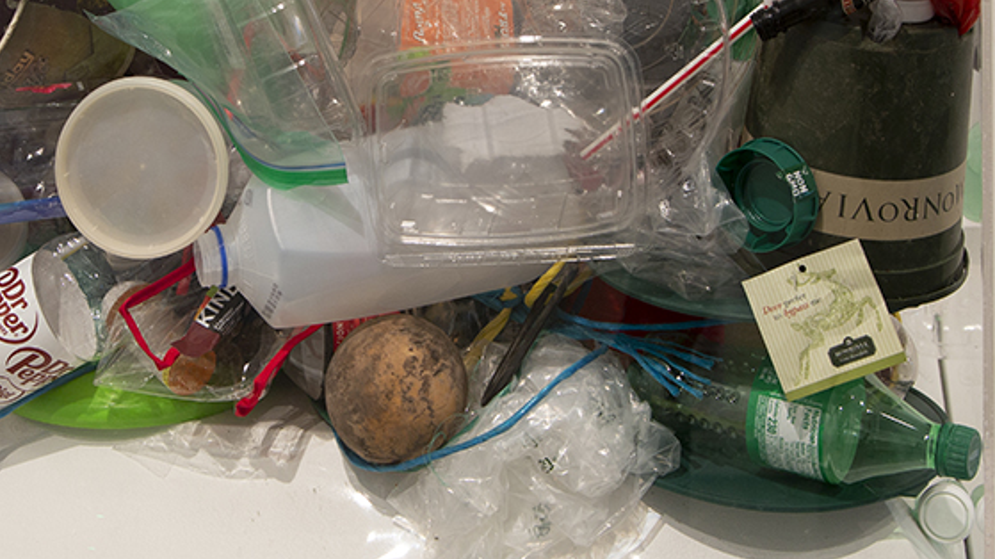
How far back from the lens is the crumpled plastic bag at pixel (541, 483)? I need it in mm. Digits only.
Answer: 808
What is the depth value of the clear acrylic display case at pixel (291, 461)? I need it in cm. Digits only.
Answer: 86.3
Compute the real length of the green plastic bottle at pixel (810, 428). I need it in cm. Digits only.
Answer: 21.2
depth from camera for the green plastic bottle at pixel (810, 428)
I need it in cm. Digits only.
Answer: 76.3
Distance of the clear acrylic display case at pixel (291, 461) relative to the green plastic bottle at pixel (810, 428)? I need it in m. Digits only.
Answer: 0.331
